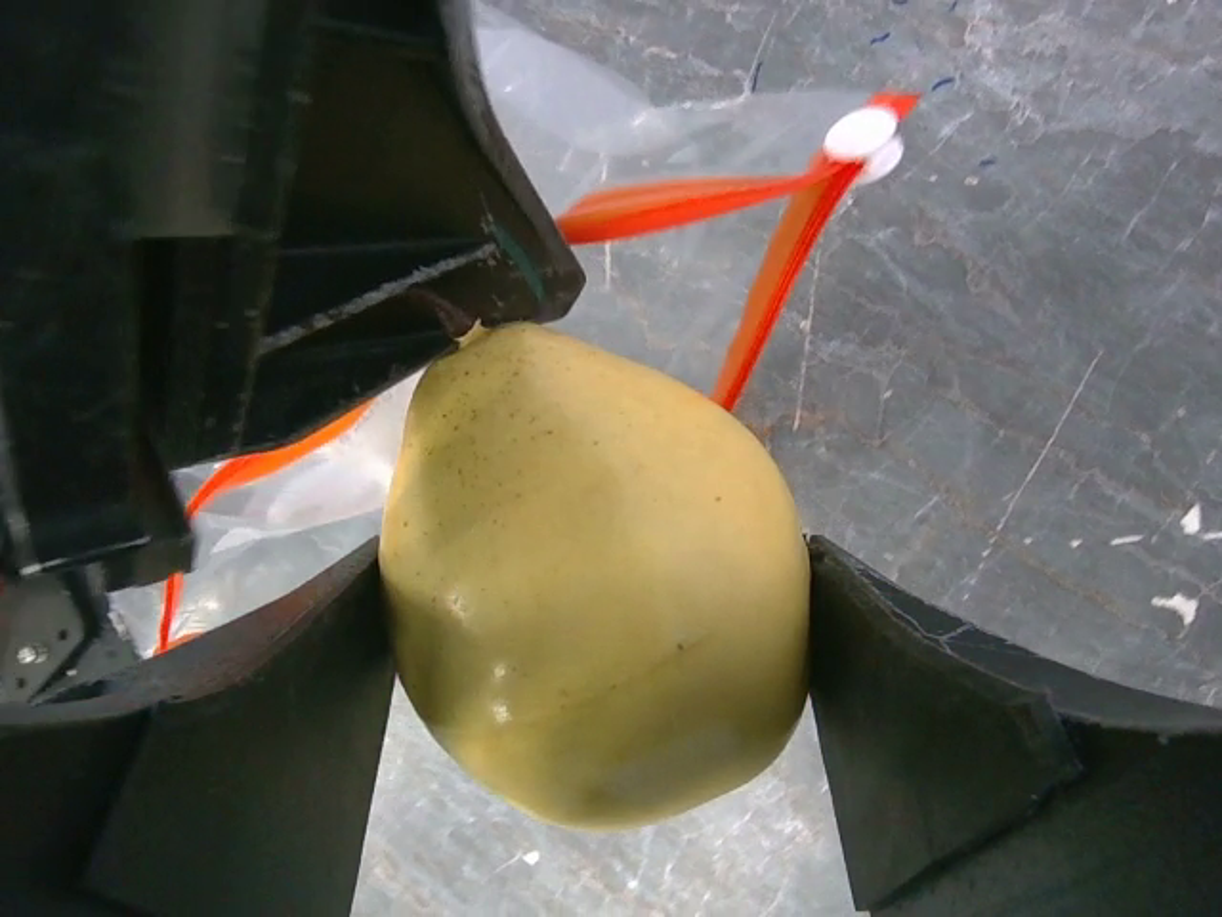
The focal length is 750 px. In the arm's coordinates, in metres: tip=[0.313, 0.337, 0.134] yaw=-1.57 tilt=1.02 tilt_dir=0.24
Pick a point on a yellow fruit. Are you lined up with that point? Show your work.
Yellow fruit: at (596, 564)
Where the gripper would land if lowered straight down: (601, 545)
Gap right in the image: about 0.016 m
Gap up in the image: about -0.002 m
Image right, in the arm's axes = (cos(yaw), sin(yaw)) = (cos(-1.57), sin(-1.57)) = (0.001, -1.000)
Image up, in the arm's axes = (-sin(yaw), cos(yaw)) = (1.000, 0.001)
Move = gap right * image right + gap up * image up = 0.016 * (0.001, -1.000) + (-0.002) * (1.000, 0.001) = (-0.002, -0.016) m
New position = tip + move = (0.313, 0.337) + (-0.002, -0.016) = (0.311, 0.321) m
Distance to move = sqrt((-0.002)^2 + (-0.016)^2) = 0.016 m
Lined up (within 0.02 m)? 0.016 < 0.02, so yes
